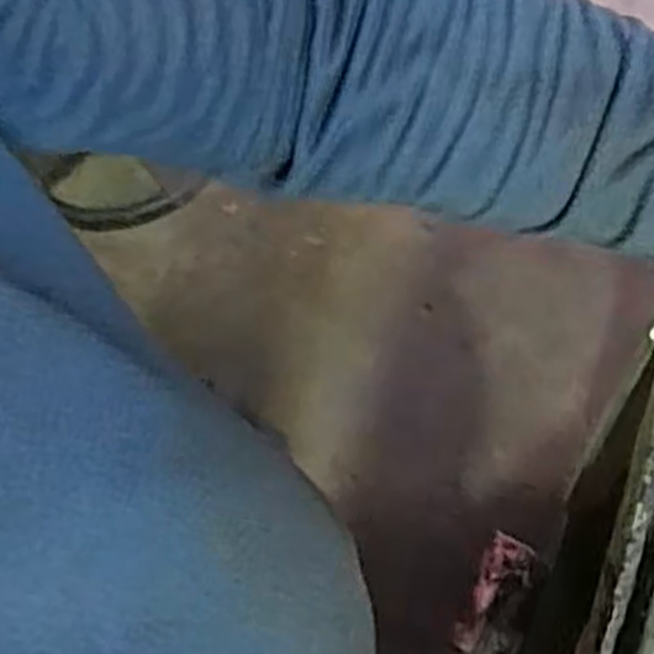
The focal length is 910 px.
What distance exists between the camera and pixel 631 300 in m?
1.29

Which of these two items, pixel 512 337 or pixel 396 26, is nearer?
pixel 396 26

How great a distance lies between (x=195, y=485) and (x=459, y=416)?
1.03 m

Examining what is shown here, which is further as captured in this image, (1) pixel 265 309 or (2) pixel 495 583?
(1) pixel 265 309

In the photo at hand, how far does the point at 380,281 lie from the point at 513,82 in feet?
3.68

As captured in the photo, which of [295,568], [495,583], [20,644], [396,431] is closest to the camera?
[20,644]

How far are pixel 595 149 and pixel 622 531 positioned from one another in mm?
346

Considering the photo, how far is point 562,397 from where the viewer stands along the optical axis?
50.69 inches

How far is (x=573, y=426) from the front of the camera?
1.26 metres

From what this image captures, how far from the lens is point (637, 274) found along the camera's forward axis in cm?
129.4

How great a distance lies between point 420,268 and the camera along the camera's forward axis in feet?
4.65

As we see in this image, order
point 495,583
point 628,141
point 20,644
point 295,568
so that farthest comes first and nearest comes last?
point 495,583 → point 295,568 → point 628,141 → point 20,644

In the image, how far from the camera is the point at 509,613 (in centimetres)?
118.8

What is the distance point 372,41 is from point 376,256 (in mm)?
1128

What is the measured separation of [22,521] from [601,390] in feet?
3.66

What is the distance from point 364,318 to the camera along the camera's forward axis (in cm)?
141.4

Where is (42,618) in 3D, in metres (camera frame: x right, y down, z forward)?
(-0.075, 0.077, 0.264)

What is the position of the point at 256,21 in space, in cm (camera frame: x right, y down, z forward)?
(-2.3, -10.2, 30.2)

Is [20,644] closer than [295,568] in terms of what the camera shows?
Yes

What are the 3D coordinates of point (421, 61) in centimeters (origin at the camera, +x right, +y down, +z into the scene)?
(3.3, -9.3, 31.0)

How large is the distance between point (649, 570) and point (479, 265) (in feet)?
2.91

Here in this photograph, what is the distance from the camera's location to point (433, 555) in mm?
1251

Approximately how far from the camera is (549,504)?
1.23m
